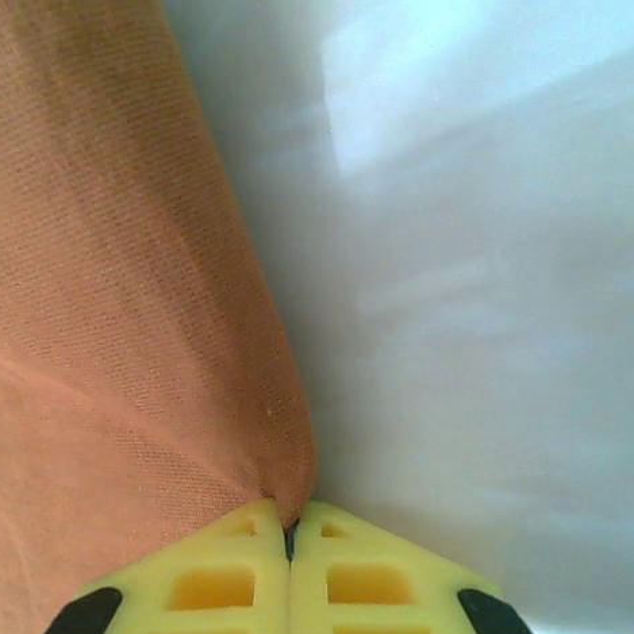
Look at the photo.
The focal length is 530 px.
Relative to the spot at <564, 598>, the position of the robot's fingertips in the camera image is higher.
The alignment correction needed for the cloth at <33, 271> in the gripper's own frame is 4.8 cm to the left and 4.0 cm up.
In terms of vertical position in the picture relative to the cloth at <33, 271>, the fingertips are further down.
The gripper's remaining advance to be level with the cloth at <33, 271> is 2.5 cm.
